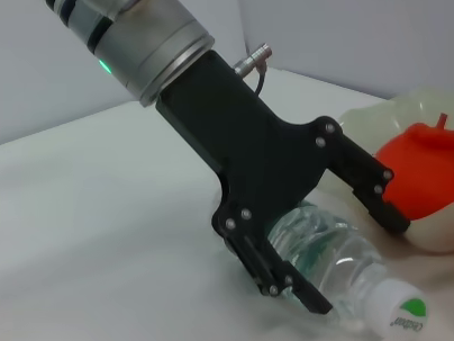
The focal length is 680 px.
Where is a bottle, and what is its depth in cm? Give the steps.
Position in the image: (319, 243)
Endpoints: (328, 299), (375, 251)
Span in pixels = sqrt((375 - 328)^2 + (299 - 251)^2) = 67 px
Actual span: about 3.9 cm
Distance = focal length * actual span / span in pixels = 680 * 3.9 / 67 = 39.6 cm
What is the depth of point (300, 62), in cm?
88.7
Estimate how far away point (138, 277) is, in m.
0.516
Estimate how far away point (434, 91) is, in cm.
58.3
